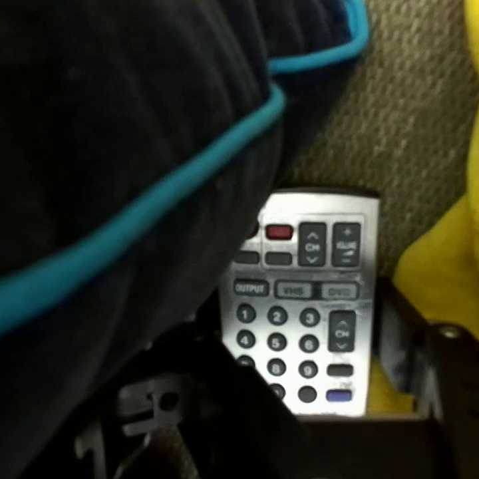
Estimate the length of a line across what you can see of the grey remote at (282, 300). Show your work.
Physical size ~ 4.9 cm
Edges: (220, 298), (373, 304)
Apparent size = sqrt((373 - 220)**2 + (304 - 298)**2) = 153 px
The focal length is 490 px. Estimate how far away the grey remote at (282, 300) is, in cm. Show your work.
Distance from the camera = focal length * physical size / apparent size = 490 * 4.9 / 153 = 15.7 cm
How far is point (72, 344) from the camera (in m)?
0.056
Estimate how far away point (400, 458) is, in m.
0.085
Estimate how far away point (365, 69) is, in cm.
14.7
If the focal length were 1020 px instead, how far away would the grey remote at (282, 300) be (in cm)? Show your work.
Distance from the camera = focal length * physical size / apparent size = 1020 * 4.9 / 153 = 32.7 cm
